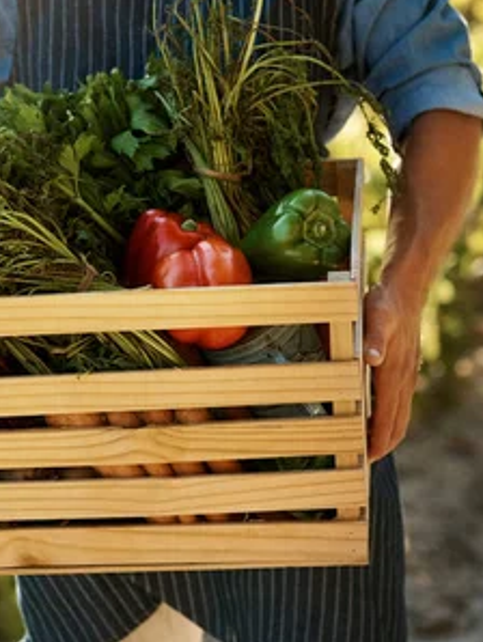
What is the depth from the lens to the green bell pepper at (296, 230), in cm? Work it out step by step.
Opposite edges: (243, 239), (350, 238)
Physical size across the line of sight ≈ 12.6 cm
Size in pixels = sqrt((350 - 243)^2 + (239 - 238)^2) = 107 px
Focal length ≈ 1810 px
Depth = focal length * physical size / size in pixels = 1810 * 12.6 / 107 = 213.1 cm
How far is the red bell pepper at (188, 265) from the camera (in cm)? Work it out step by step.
Opposite edges: (189, 219), (189, 347)
Physical size across the line of sight ≈ 14.6 cm
Size in pixels = 347 - 219 = 128 px
Depth = focal length * physical size / size in pixels = 1810 * 14.6 / 128 = 206.5 cm
